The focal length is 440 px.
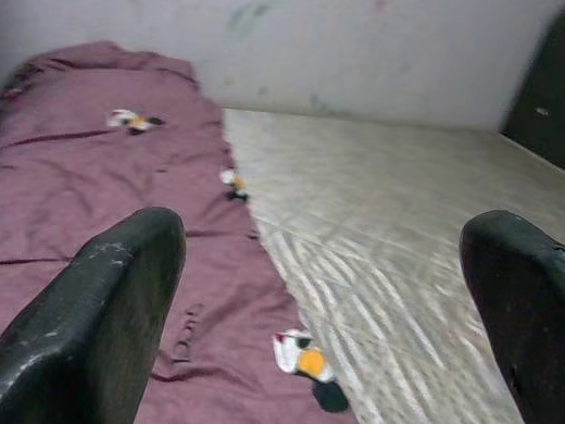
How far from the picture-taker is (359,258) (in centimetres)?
79.9

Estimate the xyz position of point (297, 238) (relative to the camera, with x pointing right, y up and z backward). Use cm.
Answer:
(2.7, -5.0, -81.6)

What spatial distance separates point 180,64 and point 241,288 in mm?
815

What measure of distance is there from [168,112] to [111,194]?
1.216ft

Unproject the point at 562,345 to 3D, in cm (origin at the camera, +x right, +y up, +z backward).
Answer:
(4.3, -2.0, -6.6)

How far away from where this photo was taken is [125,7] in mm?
1135

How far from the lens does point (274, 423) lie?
468 mm

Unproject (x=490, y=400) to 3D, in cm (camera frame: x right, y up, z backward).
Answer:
(27.7, -25.1, -57.9)

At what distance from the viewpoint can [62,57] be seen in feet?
3.559

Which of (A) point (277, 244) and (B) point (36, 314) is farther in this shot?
(A) point (277, 244)

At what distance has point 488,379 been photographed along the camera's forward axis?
0.609 meters

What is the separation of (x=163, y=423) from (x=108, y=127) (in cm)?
69.8

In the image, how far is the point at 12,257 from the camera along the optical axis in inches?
24.09

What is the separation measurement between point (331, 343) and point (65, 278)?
0.583m

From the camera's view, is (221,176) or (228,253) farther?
(221,176)

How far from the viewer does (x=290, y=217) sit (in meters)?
0.871

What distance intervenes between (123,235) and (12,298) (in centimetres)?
57.6

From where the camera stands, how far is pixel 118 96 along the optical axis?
104.7 centimetres

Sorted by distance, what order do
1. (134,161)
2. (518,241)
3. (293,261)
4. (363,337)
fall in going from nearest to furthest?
(518,241)
(363,337)
(293,261)
(134,161)

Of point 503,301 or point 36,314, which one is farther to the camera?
point 503,301

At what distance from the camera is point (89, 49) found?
1114 millimetres

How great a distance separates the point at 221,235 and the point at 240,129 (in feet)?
1.793

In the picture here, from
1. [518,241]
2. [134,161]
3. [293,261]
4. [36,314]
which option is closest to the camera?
[36,314]
